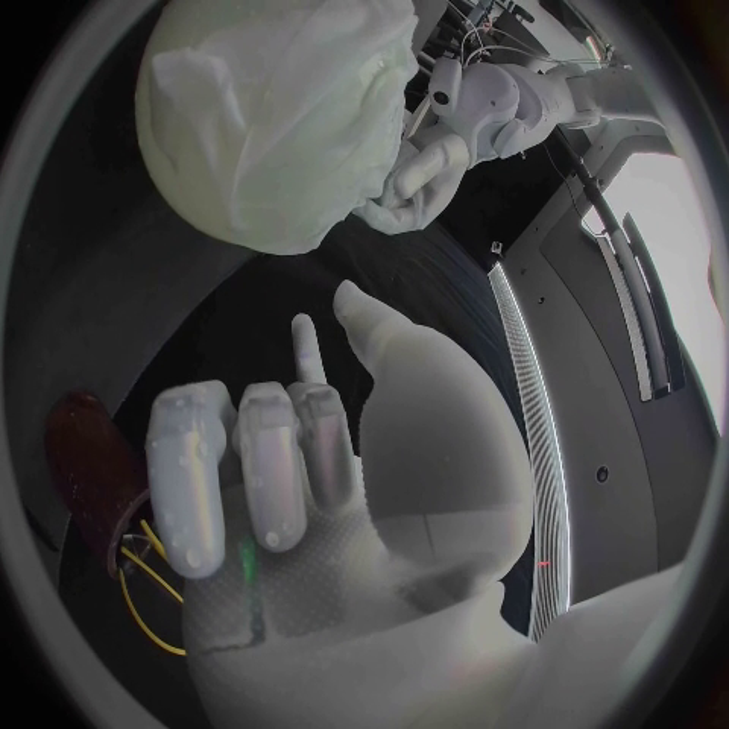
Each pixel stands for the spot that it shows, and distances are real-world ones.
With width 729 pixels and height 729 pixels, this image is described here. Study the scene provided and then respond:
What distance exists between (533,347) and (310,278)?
1.940 m

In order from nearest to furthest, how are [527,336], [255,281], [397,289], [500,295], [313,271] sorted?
1. [255,281]
2. [313,271]
3. [397,289]
4. [527,336]
5. [500,295]

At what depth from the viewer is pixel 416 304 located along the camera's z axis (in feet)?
3.638

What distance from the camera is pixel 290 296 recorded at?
2.176 ft

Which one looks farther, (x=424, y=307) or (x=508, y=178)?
(x=508, y=178)

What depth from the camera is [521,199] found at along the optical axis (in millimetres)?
1757

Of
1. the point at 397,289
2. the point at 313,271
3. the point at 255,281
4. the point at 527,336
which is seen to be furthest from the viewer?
the point at 527,336

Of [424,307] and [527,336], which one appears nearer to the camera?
[424,307]

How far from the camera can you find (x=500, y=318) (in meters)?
1.996

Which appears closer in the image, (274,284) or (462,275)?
(274,284)

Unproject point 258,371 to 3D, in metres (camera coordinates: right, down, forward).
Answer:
(-0.259, 0.015, 0.498)

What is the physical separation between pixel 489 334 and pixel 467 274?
2.190 ft

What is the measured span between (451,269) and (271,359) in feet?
5.763

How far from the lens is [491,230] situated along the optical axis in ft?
7.107

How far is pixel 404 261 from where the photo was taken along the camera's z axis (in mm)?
1250

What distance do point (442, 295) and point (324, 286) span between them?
936mm

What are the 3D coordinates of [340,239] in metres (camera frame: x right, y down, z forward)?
(-0.091, -0.520, 0.988)

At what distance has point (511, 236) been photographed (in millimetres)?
2107

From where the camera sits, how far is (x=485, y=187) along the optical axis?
1848 mm

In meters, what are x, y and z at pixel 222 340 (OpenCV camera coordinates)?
(-0.355, -0.048, 0.466)

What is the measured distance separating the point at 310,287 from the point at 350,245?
402 mm

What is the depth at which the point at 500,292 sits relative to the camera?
7.138 ft

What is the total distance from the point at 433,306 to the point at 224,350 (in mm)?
1144
